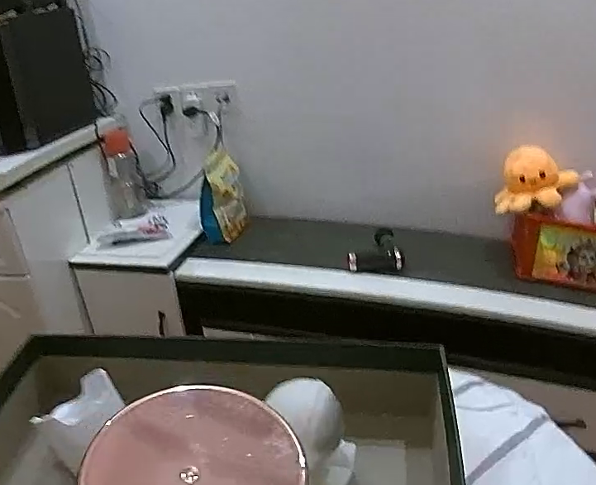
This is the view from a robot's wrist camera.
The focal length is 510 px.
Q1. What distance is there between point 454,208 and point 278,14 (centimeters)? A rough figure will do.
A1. 65 centimeters

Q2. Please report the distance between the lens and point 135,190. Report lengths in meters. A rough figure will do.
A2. 1.40 meters

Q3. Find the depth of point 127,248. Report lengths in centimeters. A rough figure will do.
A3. 122 centimeters

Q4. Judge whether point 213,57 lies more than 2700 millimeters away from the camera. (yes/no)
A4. No

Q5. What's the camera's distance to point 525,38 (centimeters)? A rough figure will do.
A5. 108 centimeters

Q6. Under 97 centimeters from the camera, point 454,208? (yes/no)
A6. No

